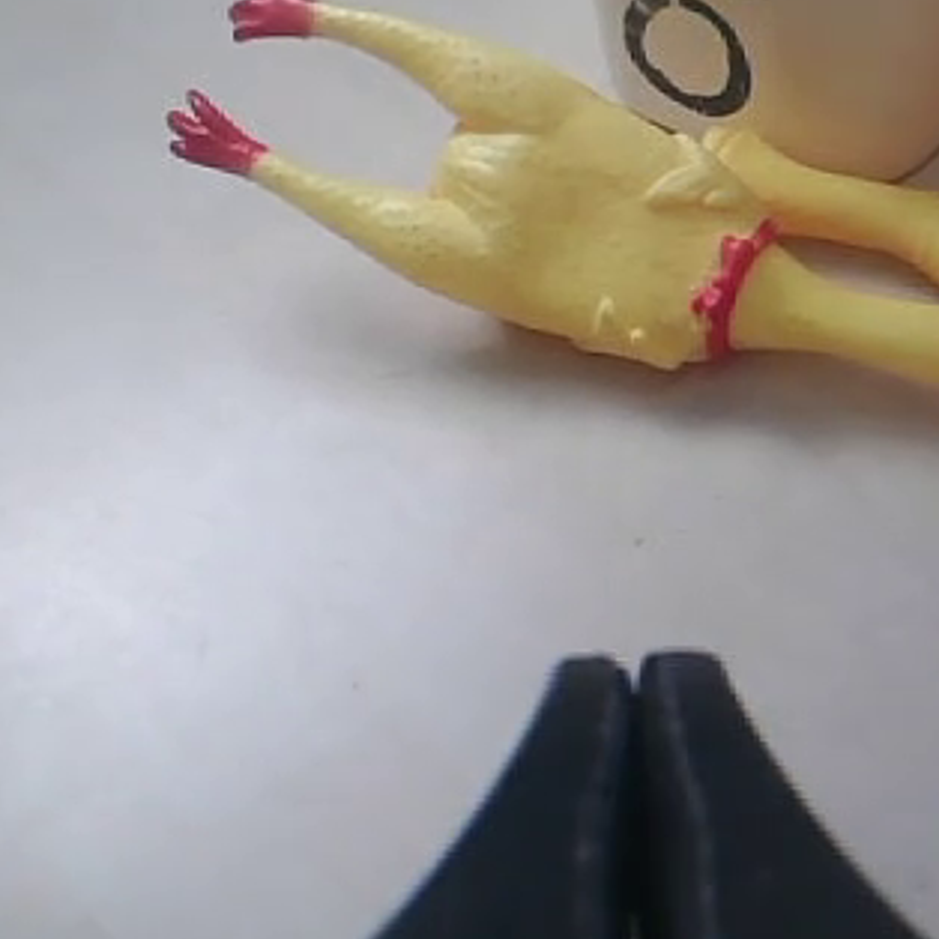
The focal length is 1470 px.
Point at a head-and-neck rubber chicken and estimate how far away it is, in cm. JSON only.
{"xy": [569, 219], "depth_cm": 50.8}
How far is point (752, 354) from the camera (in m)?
0.531
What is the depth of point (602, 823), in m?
0.090
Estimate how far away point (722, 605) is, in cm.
45.9
